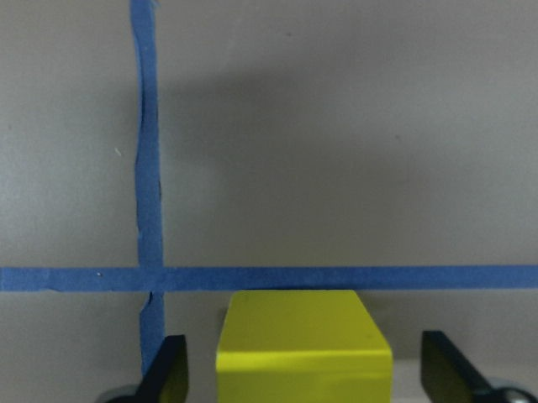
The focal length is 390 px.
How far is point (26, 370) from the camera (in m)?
0.159
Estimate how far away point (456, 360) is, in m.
0.121
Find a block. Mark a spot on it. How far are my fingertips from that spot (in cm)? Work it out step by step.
Where the fingertips would meet: pixel (301, 342), depth ≈ 16.0 cm
Block: pixel (294, 346), depth ≈ 11.2 cm
Ahead = object depth - fingertip depth = 11.2 - 16.0 = -4.8 cm
Right of the fingertips ≈ -0.6 cm
Down from the fingertips ≈ -1.7 cm
Distance = √(ahead² + right² + down²) = √((-4.8)² + (-0.6)² + (-1.7)²) = 5.1 cm
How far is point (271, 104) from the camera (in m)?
0.150
